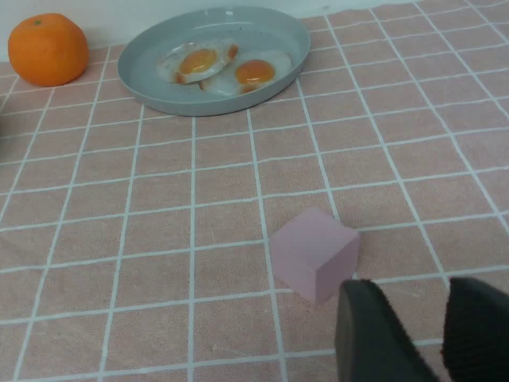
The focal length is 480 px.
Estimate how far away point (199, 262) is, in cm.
30.2
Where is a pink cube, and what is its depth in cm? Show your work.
Location: (313, 244)
Edge pixels: (289, 286), (338, 221)
Size in the image = √((338 − 289)² + (286 − 221)²) = 81 px
Physical size ≈ 4.6 cm
Distance = focal length × physical size ÷ size in the image = 480 × 4.6 ÷ 81 = 27.3 cm
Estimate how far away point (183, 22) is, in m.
0.524
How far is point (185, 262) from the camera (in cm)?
30.3
